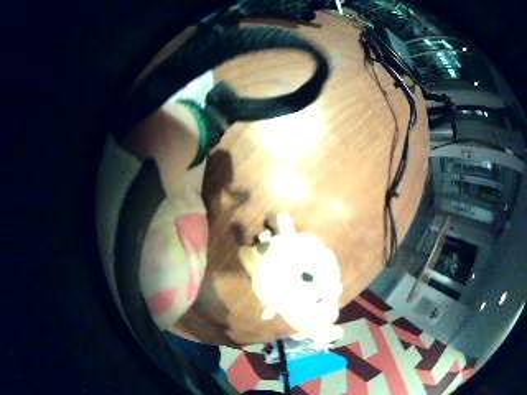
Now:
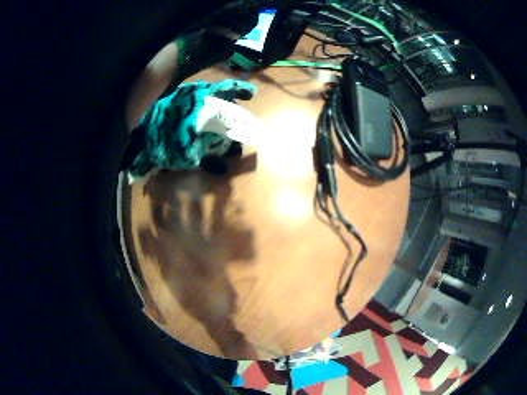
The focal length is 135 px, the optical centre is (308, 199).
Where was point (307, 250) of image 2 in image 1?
[359, 91]
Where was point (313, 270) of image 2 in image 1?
[366, 115]
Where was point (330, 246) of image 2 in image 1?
[376, 100]
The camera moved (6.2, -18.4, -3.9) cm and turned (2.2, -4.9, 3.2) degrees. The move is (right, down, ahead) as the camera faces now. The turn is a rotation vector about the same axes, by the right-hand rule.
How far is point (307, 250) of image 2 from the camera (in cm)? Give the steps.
Match in image 1: (359, 91)
Lens distortion: too large to triangulate
Depth ≈ 15.2 cm
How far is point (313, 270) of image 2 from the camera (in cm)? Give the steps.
Match in image 1: (366, 115)
Lens distortion: too large to triangulate
Depth ≈ 15.8 cm
